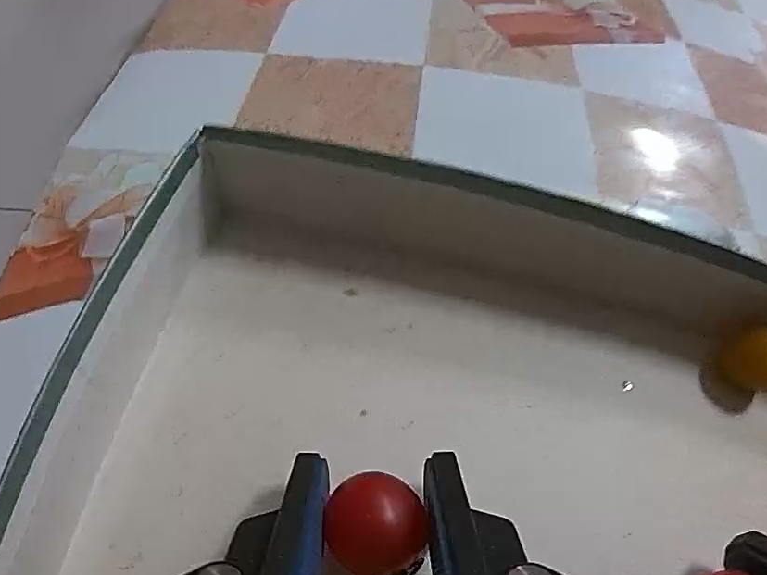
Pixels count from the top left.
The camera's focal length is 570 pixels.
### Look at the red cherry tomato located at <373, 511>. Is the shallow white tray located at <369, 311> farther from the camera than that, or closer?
farther

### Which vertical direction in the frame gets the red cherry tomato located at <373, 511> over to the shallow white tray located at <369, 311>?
up

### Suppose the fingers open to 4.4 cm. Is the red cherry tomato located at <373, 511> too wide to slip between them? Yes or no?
No.

